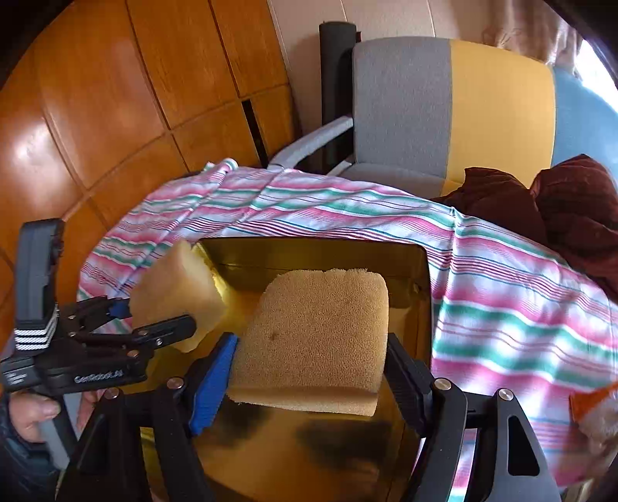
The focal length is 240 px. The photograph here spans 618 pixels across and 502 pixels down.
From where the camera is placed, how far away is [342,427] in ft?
0.526

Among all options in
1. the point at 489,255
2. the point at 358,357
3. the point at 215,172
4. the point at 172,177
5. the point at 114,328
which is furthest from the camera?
the point at 172,177

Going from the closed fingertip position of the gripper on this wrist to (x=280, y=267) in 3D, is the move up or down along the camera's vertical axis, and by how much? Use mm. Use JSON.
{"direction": "up", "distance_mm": 42}

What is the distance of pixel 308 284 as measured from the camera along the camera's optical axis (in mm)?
130

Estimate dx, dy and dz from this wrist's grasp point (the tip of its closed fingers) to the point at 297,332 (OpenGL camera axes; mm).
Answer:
(-6, 8, 21)

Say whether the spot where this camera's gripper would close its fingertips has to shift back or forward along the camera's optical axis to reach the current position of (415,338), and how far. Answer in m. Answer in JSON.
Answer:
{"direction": "forward", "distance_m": 0.060}

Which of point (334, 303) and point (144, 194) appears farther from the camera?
point (144, 194)

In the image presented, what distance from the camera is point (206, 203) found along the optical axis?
0.464 meters

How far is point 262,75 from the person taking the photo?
87.0 centimetres

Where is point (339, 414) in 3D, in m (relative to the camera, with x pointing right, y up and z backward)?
(0.025, -0.116, -0.168)

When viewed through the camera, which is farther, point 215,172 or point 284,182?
point 215,172

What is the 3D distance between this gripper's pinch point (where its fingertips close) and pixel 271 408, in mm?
103

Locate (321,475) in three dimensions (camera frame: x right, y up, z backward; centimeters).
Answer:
(1.1, -16.0, -13.5)

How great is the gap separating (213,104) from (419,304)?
105.4 centimetres

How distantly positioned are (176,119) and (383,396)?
1019 millimetres

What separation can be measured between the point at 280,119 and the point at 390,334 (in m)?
1.315

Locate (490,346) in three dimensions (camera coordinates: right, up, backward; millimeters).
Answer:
(169, -69, -165)

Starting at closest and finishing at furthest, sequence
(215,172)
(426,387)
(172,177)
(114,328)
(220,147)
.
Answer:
(426,387)
(114,328)
(215,172)
(172,177)
(220,147)

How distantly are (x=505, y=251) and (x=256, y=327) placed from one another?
1.032 feet

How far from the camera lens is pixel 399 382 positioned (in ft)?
0.264

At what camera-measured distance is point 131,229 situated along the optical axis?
0.518 m

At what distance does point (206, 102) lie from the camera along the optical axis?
731 mm

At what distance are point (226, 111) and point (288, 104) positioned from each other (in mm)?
424

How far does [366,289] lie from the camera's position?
118mm

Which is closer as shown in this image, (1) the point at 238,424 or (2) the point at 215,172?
(1) the point at 238,424

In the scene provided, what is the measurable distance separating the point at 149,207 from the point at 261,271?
1.770 feet

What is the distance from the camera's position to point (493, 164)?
0.541m
